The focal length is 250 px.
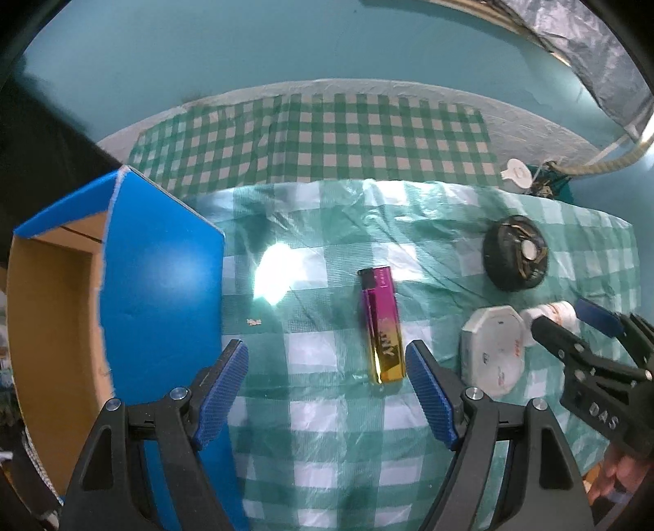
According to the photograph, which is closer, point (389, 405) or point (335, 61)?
point (389, 405)

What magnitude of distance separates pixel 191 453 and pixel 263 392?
0.125 meters

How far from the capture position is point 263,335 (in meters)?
0.171

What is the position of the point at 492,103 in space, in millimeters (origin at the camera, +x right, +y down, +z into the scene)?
(507, -522, 495)

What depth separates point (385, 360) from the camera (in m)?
0.156

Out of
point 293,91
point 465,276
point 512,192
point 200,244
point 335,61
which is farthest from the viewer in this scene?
point 512,192

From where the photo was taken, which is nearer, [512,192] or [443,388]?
[443,388]

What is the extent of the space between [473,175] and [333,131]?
14.71 inches

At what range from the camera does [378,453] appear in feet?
0.503

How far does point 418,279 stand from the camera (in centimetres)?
17.0

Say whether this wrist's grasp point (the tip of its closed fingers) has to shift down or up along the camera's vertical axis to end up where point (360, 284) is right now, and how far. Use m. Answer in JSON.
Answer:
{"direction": "up", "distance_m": 0.029}

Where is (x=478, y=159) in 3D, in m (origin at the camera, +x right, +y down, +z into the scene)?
(0.402, -0.303, 0.519)

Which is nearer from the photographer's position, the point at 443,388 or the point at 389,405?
the point at 443,388

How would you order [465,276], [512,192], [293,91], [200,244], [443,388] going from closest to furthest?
1. [443,388]
2. [200,244]
3. [465,276]
4. [293,91]
5. [512,192]

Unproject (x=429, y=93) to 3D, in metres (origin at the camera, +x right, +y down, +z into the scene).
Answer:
(0.294, -0.511, 0.524)

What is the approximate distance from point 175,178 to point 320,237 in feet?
2.102

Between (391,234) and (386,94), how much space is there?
0.611m

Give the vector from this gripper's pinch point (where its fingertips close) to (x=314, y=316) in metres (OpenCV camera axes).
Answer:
(-0.007, -0.006, 0.041)

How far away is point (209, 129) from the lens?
588mm

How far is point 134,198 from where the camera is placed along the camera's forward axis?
0.080 metres

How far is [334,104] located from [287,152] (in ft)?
0.650

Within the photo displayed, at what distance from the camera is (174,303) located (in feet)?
0.376

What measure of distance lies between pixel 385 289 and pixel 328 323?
4.5 cm

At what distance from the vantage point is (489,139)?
1.683 ft

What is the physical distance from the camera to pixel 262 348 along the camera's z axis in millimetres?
170

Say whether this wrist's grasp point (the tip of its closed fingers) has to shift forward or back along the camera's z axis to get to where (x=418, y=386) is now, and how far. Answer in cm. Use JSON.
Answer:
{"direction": "back", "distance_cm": 3.6}

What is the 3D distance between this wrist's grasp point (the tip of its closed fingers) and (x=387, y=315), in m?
0.051
